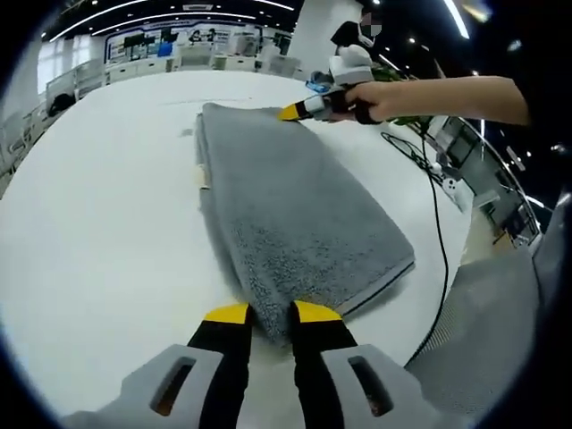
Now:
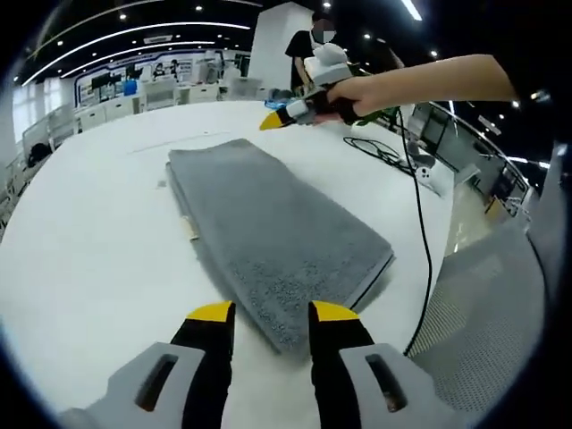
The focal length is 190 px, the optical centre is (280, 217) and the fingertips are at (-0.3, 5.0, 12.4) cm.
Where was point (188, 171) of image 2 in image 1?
[218, 125]
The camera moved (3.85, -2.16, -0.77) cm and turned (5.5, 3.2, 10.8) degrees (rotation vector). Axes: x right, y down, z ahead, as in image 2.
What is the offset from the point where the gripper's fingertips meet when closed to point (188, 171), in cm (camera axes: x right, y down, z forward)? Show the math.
Same point in image 1: (218, 125)
Lens distortion: too large to triangulate
Depth ≈ 28.0 cm
Right of the camera ≈ -15.1 cm
Down from the camera ≈ -7.6 cm
From the fingertips = (right, down, depth) − fingertips = (-15.1, -7.6, 28.0) − (-0.3, 5.0, 12.4) = (-14.8, -12.6, 15.6) cm
Between the fingers? no
